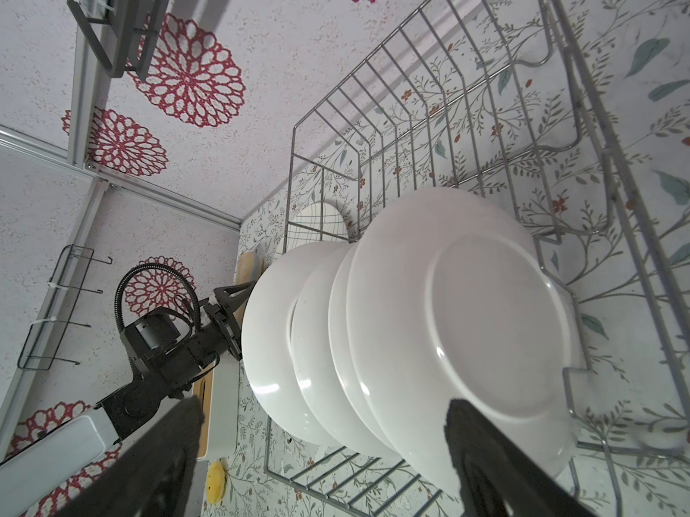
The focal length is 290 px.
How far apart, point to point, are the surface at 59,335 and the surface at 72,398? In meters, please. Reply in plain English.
The segment joining the surface at 59,335 and the surface at 72,398 has a length of 0.126 meters.
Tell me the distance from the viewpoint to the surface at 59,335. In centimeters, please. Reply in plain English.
Seen from the camera, the surface at 59,335 lies at a depth of 56.4 centimeters.
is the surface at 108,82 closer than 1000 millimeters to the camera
Yes
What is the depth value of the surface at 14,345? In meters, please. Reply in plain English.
The surface at 14,345 sits 0.526 meters from the camera.
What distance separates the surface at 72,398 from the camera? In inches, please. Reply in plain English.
In camera coordinates, the surface at 72,398 has a depth of 22.3 inches.
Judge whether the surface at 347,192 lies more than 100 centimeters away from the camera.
No
